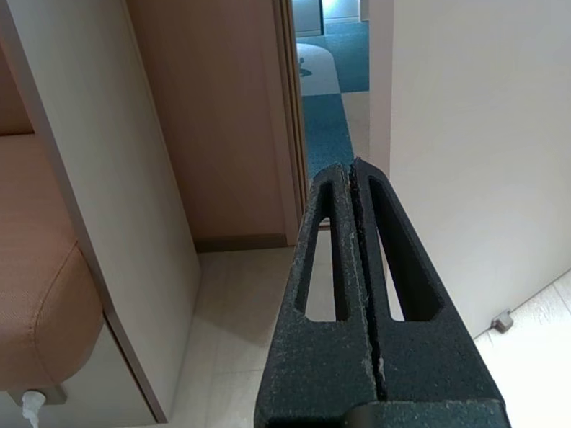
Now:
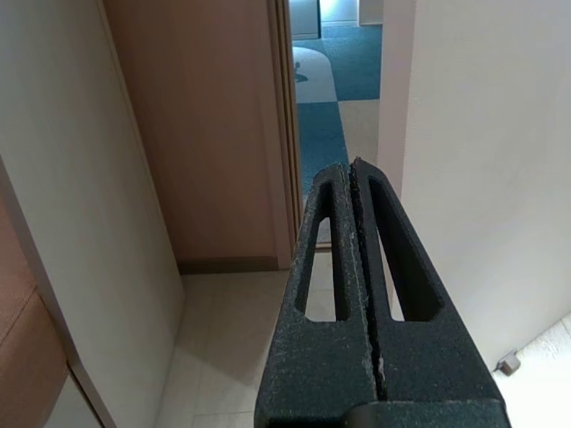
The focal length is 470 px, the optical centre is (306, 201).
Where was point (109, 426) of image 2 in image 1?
[137, 372]
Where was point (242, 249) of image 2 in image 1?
[254, 227]
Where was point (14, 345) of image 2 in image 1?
[61, 288]
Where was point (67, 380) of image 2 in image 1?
[103, 326]
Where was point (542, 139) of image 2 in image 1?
[520, 103]
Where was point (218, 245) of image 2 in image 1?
[231, 223]
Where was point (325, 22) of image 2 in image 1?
[327, 19]
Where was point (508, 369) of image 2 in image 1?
[502, 327]
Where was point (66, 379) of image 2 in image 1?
[103, 325]
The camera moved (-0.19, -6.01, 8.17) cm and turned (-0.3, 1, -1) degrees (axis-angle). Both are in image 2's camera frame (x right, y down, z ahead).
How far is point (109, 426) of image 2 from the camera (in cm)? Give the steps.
Match in image 1: (137, 372)
Lens distortion: small
Without the rotation = (137, 372) rotated by (0.3, -1, 1) degrees = (125, 367)
Disparity in y = 367 - 426 = -59 px
Pixels from centre = 367 - 201 = 166 px
Depth = (focal length × move down - pixels from centre × move ahead) / disparity = (470 × (-6.01) - 166 × 8.17) / (-59) = (-2824.7 - 1356.22) / (-59) = -4180.92 / (-59) = 70.9 cm
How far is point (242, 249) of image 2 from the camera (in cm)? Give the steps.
Match in image 1: (254, 227)
Lens distortion: small
Without the rotation = (254, 227) rotated by (0.3, -1, 1) degrees = (245, 224)
Disparity in y = 224 - 249 = -25 px
Pixels from centre = 224 - 201 = 23 px
Depth = (focal length × move down - pixels from centre × move ahead) / disparity = (470 × (-6.01) - 23 × 8.17) / (-25) = (-2824.7 - 187.91) / (-25) = -3012.61 / (-25) = 120.5 cm
